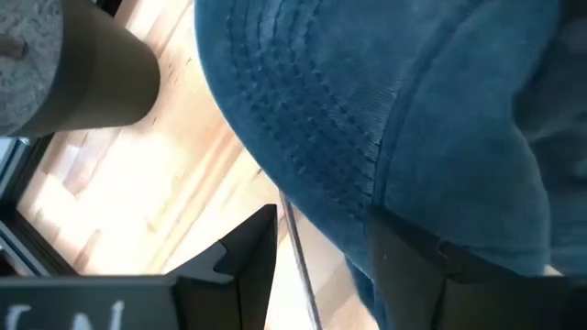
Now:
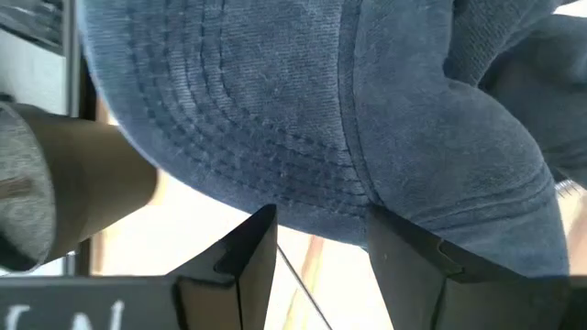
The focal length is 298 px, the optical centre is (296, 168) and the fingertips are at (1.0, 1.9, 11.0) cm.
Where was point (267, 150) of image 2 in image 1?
[310, 109]
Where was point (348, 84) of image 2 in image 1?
[413, 86]
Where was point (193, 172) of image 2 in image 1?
[232, 97]
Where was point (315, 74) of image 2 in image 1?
[388, 62]
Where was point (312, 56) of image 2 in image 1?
[394, 46]
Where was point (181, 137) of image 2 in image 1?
[243, 58]
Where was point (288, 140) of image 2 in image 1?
[333, 110]
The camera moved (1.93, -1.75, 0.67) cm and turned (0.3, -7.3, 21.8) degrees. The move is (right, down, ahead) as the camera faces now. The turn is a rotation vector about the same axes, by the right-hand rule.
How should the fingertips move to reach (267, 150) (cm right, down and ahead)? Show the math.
Same point in image 1: (310, 109)
Lens distortion: small
Corrected for the turn = (310, 109) rotated by (-0.3, 7.3, -21.8) degrees = (325, 102)
Disparity in x = 325 - 267 = 58 px
Pixels from centre = 325 - 296 = 29 px
Depth = (focal length × move right - pixels from centre × move ahead) / disparity = (298 × 1.93 - 29 × 0.67) / 58 = (575.14 - 19.43) / 58 = 555.71 / 58 = 9.6 cm
Right of the camera = (x - centre x) × depth / focal length = (267 - 296) × 9.6 / 298 = -0.9 cm
Down from the camera = (y - centre y) × depth / focal length = (150 - 168) × 9.6 / 298 = -0.6 cm
From the fingertips = (right, down, depth) - fingertips = (-0.9, -0.6, 9.6) - (1.0, 1.9, 11.0) = (-1.9, -2.5, -1.4) cm
Would the fingertips close on that exact spot? no
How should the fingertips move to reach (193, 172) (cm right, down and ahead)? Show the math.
Same point in image 1: (232, 97)
Lens distortion: small
Corrected for the turn = (232, 97) rotated by (-0.3, 7.3, -21.8) degrees = (249, 121)
Disparity in x = 249 - 193 = 56 px
Pixels from centre = 249 - 296 = -47 px
Depth = (focal length × move right - pixels from centre × move ahead) / disparity = (298 × 1.93 - (-47) × 0.67) / 56 = (575.14 - (-31.49)) / 56 = 606.63 / 56 = 10.8 cm
Right of the camera = (x - centre x) × depth / focal length = (193 - 296) × 10.8 / 298 = -3.7 cm
Down from the camera = (y - centre y) × depth / focal length = (172 - 168) × 10.8 / 298 = 0.1 cm
From the fingertips = (right, down, depth) - fingertips = (-3.7, 0.1, 10.8) - (1.0, 1.9, 11.0) = (-4.7, -1.8, -0.2) cm
Would the fingertips close on that exact spot? maybe
